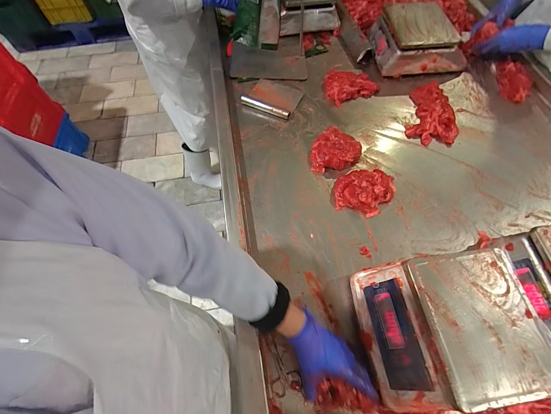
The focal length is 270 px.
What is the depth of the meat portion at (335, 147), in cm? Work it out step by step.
Edges: (310, 150), (361, 150)
Actual size ≈ 13.5 cm
Size in pixels = 361 − 310 = 51 px
Distance from the camera = focal length × actual size ÷ size in pixels = 270 × 13.5 ÷ 51 = 71.5 cm
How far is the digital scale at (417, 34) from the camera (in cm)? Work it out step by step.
Edges: (368, 39), (460, 39)
Actual size ≈ 30.9 cm
Size in pixels = 460 − 368 = 92 px
Distance from the camera = focal length × actual size ÷ size in pixels = 270 × 30.9 ÷ 92 = 90.7 cm
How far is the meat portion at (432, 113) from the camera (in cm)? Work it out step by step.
Edges: (429, 82), (429, 144)
Actual size ≈ 18.4 cm
Size in pixels = 144 − 82 = 62 px
Distance from the camera = focal length × actual size ÷ size in pixels = 270 × 18.4 ÷ 62 = 80.1 cm
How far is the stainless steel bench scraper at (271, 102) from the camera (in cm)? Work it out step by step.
Edges: (241, 93), (294, 111)
Actual size ≈ 17.0 cm
Size in pixels = √((294 − 241)² + (111 − 93)²) = 56 px
Distance from the camera = focal length × actual size ÷ size in pixels = 270 × 17.0 ÷ 56 = 82.0 cm
